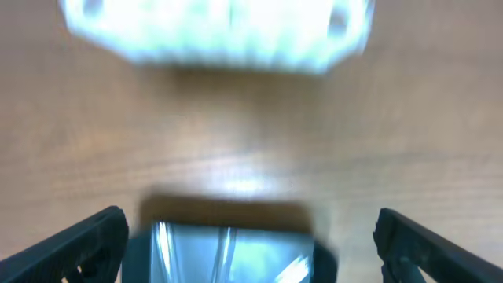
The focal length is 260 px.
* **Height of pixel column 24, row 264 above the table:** 7 inches
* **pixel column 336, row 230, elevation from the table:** 0 inches
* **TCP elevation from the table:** 6 inches
